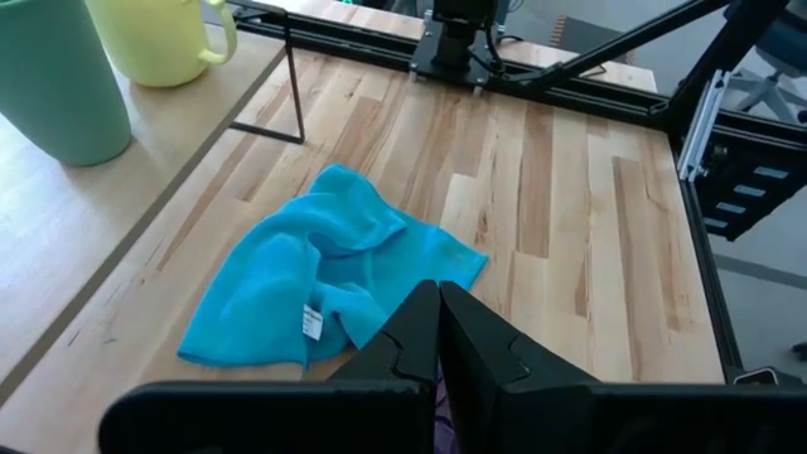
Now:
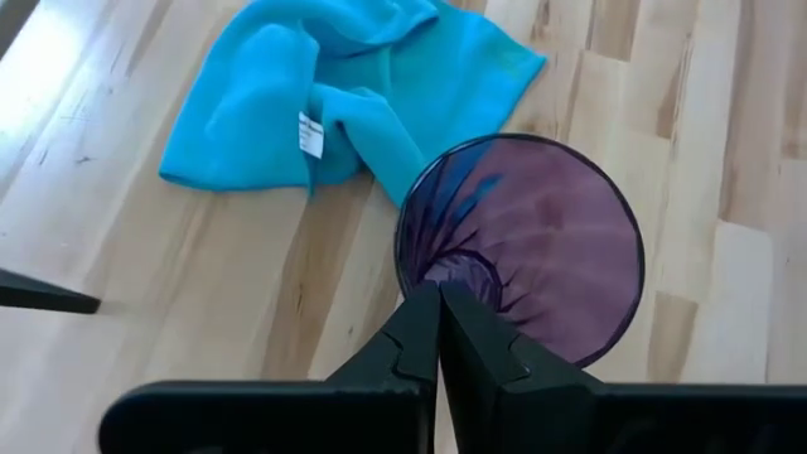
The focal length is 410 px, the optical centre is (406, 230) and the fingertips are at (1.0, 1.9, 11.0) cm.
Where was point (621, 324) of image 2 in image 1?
out of view
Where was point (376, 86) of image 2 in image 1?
[361, 281]
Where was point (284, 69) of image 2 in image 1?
[290, 268]
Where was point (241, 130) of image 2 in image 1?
[252, 316]
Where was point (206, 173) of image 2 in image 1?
[217, 351]
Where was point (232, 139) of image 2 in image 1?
[244, 323]
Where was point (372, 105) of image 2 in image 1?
[360, 298]
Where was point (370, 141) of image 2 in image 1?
[357, 325]
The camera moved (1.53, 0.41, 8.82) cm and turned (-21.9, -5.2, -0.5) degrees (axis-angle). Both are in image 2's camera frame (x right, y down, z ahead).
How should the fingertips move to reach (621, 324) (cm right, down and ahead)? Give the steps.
In image 1: out of view, so can't triangulate
Depth ≈ 13.3 cm
Right of the camera = (x - centre x) · depth / focal length = (621 - 406) · 13.3 / 410 = 7.0 cm
Down from the camera = (y - centre y) · depth / focal length = (324 - 230) · 13.3 / 410 = 3.0 cm
Offset = (right, down, depth) - fingertips = (7.0, 3.0, 13.3) - (1.0, 1.9, 11.0) = (6.0, 1.1, 2.3) cm
Between the fingers? no
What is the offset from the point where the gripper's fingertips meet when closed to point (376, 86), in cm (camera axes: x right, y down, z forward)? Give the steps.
In image 1: (361, 281)
Lens distortion: small
Corrected for the turn = (361, 281) rotated by (21.9, 5.2, 0.5) degrees = (398, 121)
Parallax in y = 121 - 86 = 35 px
Pixels from centre = 121 - 230 = -109 px
Depth = (focal length · move down - pixels from centre · move ahead) / parallax = (410 · 0.41 - (-109) · 8.82) / 35 = (168.1 - (-961.38)) / 35 = 1129.48 / 35 = 32.3 cm
Right of the camera = (x - centre x) · depth / focal length = (376 - 406) · 32.3 / 410 = -2.4 cm
Down from the camera = (y - centre y) · depth / focal length = (86 - 230) · 32.3 / 410 = -11.3 cm
Offset = (right, down, depth) - fingertips = (-2.4, -11.3, 32.3) - (1.0, 1.9, 11.0) = (-3.4, -13.2, 21.3) cm
Between the fingers? no
